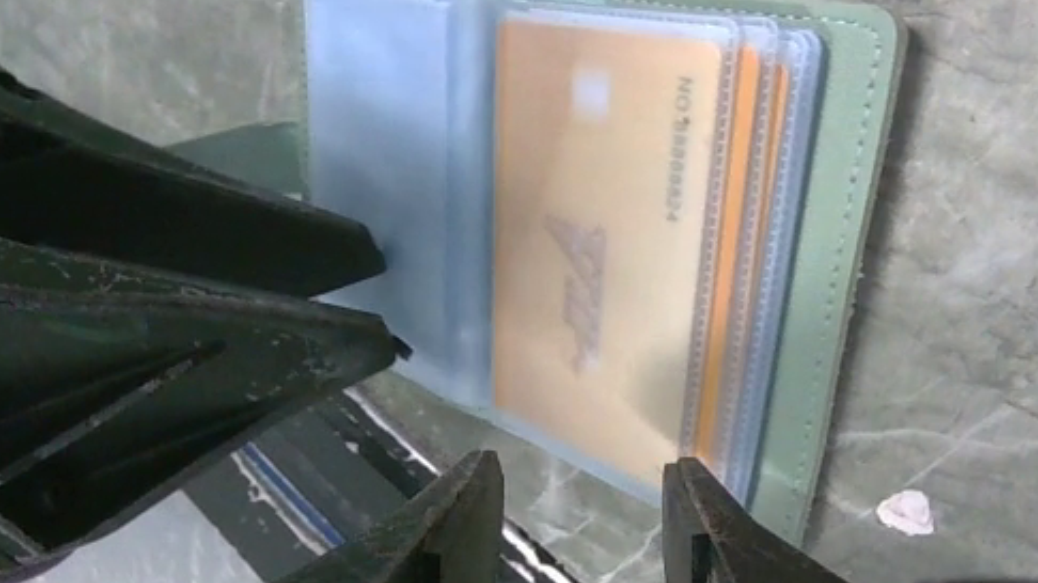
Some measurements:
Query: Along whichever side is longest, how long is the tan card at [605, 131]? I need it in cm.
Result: 8.5 centimeters.
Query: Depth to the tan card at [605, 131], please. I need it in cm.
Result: 15.5 centimeters.
